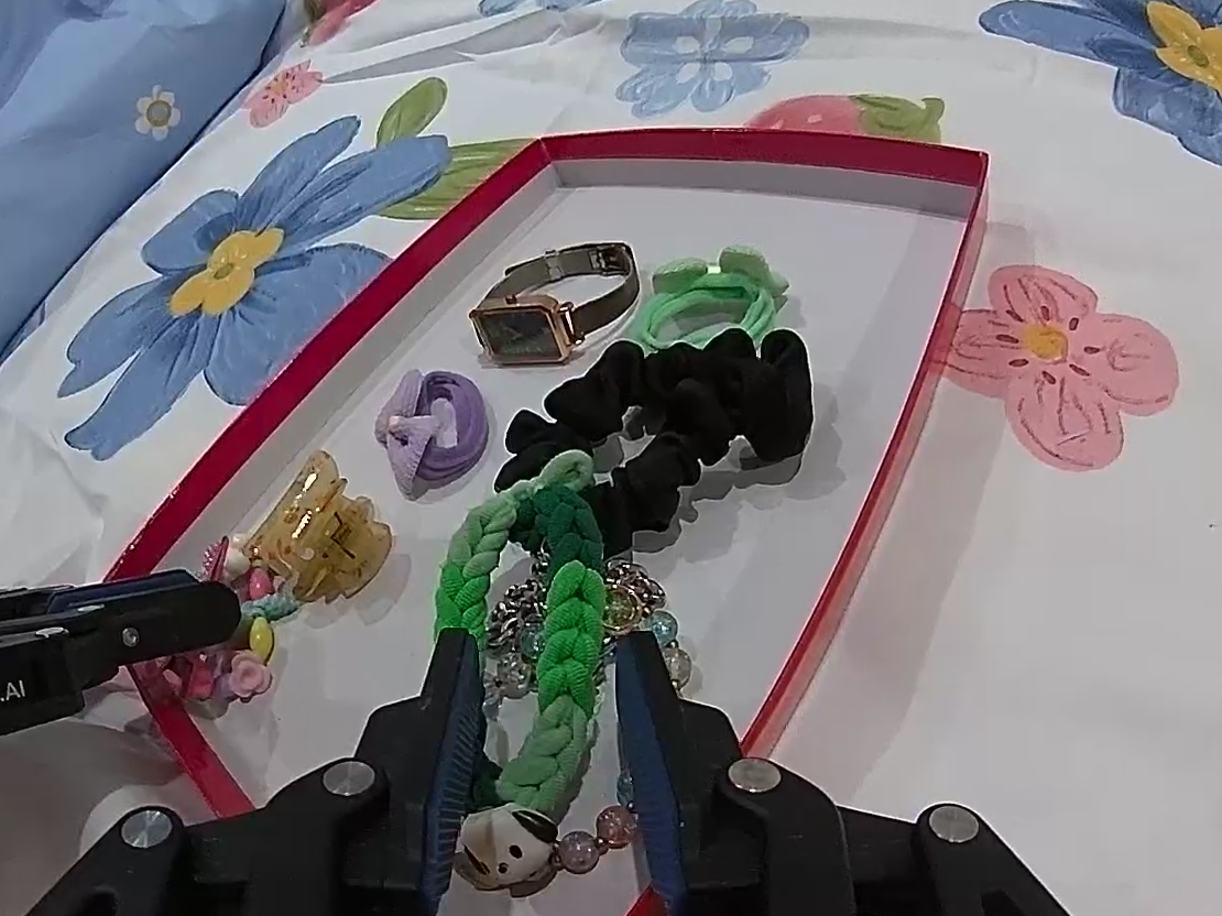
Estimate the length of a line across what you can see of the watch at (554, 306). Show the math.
Physical span ≈ 6.5 cm
Edges: (478, 339), (637, 272)
Span in pixels = √((637 − 478)² + (339 − 272)²) = 173 px
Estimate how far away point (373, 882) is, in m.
0.066
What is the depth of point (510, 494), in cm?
16.0
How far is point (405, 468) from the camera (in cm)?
21.2
